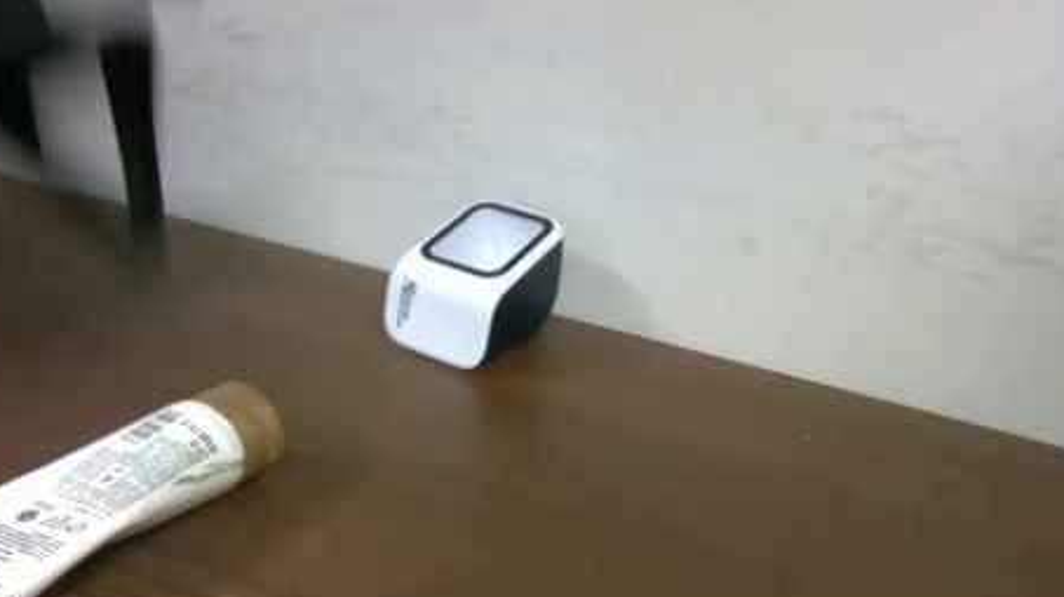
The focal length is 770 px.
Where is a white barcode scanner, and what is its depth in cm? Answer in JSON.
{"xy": [470, 294], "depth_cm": 52.6}
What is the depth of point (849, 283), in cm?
59.2
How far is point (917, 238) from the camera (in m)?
0.564
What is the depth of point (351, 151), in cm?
65.7
